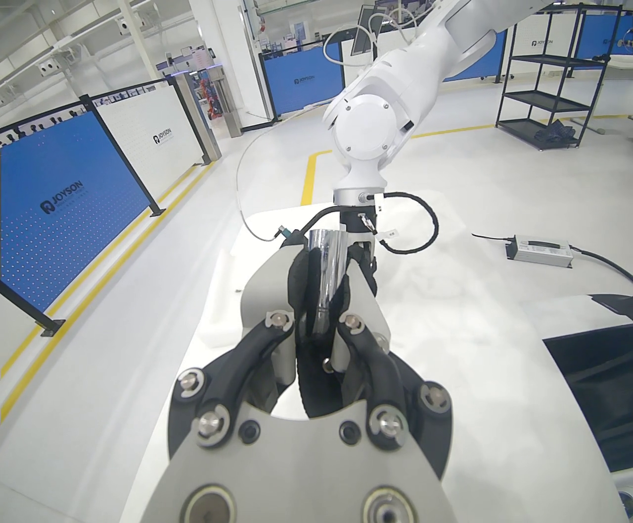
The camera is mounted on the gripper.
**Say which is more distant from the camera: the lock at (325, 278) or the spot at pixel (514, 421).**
The spot at pixel (514, 421) is further.

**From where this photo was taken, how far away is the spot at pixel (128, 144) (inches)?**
The spot at pixel (128, 144) sits about 90.5 inches away.

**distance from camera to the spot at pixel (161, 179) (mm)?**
Its depth is about 2775 millimetres.

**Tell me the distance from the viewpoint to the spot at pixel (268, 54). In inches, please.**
The depth is 165.1 inches.

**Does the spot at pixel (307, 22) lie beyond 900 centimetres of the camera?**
no

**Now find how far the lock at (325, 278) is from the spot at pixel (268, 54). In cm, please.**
I'd say 569.4 centimetres.

